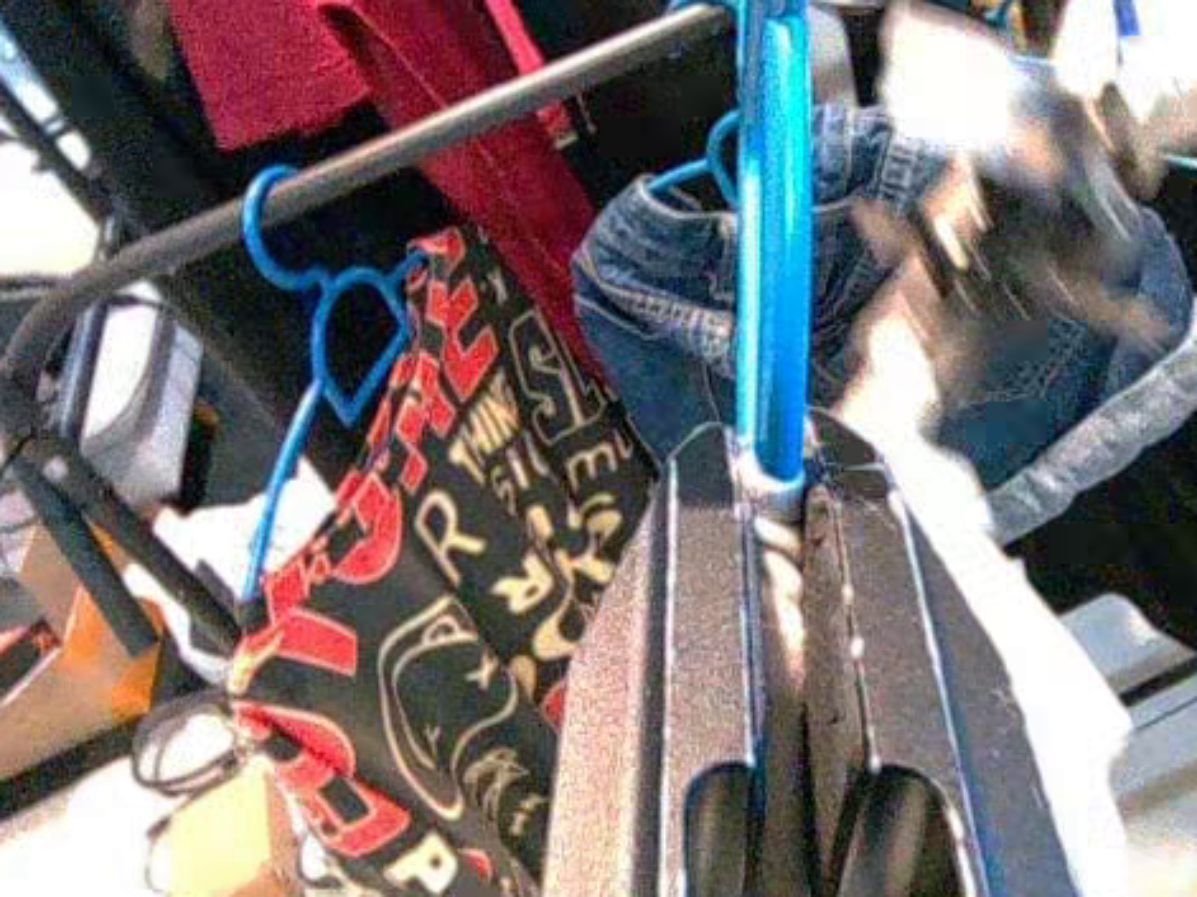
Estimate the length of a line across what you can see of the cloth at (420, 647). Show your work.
Real span: about 31.0 cm
Edges: (356, 882), (519, 289)
Span in the image = sqrt((519 - 356)^2 + (882 - 289)^2) = 615 px
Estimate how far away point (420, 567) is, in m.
0.47
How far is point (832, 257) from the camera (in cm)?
49.0
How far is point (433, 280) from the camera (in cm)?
53.1
